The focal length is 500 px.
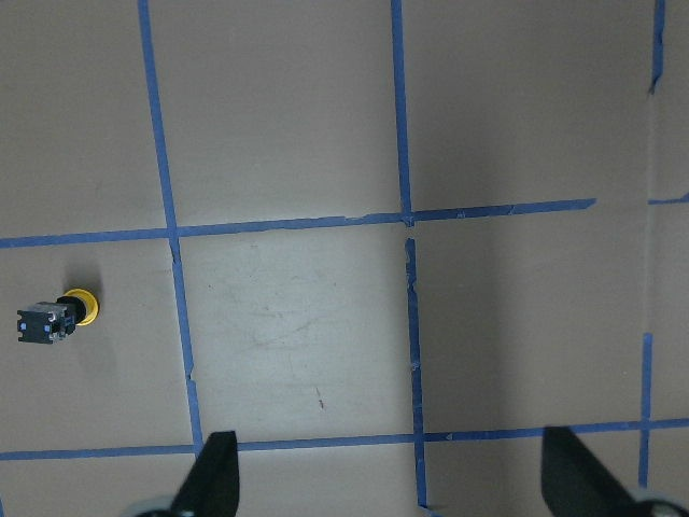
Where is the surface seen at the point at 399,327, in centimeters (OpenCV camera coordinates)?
(5.5, 7.0, 52.1)

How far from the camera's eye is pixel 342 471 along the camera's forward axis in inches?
21.64

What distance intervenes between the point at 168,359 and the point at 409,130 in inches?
13.62

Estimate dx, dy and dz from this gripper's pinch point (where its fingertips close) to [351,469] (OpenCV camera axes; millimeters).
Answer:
(-8, 172, 389)

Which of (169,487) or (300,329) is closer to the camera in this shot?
(300,329)

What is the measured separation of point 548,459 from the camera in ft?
0.460

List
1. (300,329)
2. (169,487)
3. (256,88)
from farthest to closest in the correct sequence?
(169,487) → (300,329) → (256,88)

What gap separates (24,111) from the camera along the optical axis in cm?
49.5

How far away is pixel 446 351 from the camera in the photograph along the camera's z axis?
1.720 feet

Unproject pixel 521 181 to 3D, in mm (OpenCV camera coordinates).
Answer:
(172, -78, 493)

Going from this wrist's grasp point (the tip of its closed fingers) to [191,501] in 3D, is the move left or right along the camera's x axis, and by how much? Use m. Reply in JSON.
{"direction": "left", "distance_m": 0.047}

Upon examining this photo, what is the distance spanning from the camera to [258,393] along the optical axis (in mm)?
538

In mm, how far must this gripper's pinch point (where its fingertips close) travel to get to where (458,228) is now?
367

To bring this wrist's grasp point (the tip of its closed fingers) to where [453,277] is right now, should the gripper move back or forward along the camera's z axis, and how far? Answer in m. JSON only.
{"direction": "forward", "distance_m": 0.351}

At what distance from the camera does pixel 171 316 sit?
1.727ft

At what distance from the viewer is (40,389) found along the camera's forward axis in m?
0.544

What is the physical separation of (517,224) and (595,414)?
0.223 meters

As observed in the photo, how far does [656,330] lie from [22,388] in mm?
679

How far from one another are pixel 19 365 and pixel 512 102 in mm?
583

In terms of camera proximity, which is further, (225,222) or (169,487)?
(169,487)

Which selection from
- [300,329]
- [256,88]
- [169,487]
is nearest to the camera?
[256,88]

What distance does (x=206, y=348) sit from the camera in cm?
53.1

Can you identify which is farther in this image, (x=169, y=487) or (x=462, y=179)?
(x=169, y=487)

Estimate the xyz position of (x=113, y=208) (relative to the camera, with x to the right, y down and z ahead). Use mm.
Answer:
(-239, -53, 509)

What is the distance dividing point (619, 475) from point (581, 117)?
384 millimetres

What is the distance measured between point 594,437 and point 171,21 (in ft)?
1.991

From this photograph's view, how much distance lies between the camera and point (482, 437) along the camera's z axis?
53.9 centimetres
